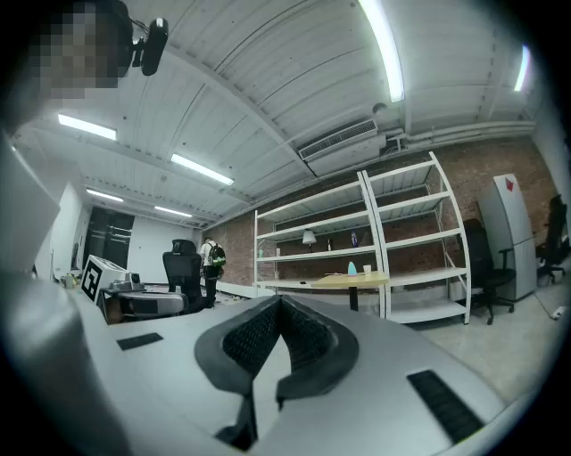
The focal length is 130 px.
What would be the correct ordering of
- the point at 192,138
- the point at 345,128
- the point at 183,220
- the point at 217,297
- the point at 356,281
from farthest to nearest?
the point at 183,220 → the point at 217,297 → the point at 192,138 → the point at 345,128 → the point at 356,281

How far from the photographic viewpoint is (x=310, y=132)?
1.884 m

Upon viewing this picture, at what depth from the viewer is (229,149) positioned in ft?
6.983

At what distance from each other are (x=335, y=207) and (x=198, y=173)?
2.969 meters

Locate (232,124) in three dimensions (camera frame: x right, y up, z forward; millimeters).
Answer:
(-734, 1569, 1662)

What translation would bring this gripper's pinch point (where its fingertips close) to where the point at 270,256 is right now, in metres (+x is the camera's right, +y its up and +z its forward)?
(-0.247, -0.556, 2.966)

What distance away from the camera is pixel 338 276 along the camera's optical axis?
4.372ft

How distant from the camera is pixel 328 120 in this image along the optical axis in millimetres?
1454

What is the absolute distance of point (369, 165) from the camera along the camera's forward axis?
207.4cm

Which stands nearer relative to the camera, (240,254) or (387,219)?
(387,219)

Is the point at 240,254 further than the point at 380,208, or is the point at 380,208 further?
the point at 240,254

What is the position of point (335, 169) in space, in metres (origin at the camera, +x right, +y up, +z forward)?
(0.980, 1.108, 2.302)

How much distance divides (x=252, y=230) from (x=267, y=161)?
71.86 inches

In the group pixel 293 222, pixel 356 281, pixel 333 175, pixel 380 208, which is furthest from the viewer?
pixel 293 222

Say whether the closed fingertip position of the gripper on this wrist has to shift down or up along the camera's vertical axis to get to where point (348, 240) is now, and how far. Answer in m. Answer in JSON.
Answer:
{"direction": "down", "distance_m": 0.135}

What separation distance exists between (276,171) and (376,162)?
1989 millimetres

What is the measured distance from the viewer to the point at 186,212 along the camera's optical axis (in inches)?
155.96

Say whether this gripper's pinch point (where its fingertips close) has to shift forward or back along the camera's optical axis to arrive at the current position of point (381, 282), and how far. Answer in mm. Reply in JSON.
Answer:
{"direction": "forward", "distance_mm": 670}

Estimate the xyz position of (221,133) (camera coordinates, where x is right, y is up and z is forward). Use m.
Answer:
(-0.950, 1.529, 1.787)

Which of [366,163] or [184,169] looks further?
[184,169]

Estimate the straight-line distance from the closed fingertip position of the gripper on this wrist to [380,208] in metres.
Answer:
1.701

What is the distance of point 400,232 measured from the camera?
1.629 m

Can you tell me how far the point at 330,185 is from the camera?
8.179 ft

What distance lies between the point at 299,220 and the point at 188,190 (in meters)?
3.047

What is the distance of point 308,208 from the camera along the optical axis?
92.26 inches

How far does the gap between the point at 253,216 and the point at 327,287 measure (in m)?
3.069

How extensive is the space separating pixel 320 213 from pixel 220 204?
3266mm
